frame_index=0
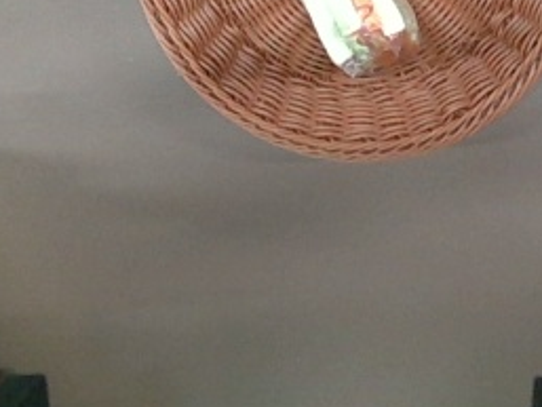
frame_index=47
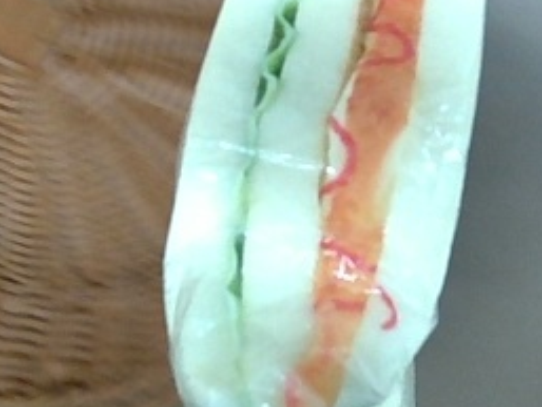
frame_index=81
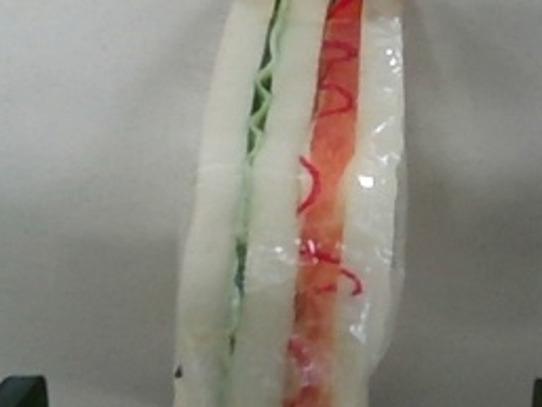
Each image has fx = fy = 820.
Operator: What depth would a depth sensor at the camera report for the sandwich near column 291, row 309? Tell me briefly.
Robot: The sandwich near column 291, row 309 sits about 7.1 inches away.
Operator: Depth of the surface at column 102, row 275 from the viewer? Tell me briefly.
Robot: 10.7 inches from the camera.
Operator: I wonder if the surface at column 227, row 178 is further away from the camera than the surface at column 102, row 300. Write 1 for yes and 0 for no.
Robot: 0
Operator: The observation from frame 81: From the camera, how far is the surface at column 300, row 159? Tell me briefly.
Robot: It's roughly 7.3 inches from the lens.
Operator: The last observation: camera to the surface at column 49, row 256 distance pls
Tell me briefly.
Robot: 10.7 inches from the camera.
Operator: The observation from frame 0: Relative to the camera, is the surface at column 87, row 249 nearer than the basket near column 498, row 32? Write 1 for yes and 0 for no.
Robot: 0
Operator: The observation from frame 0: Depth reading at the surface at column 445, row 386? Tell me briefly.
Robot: It's about 26.7 inches away.
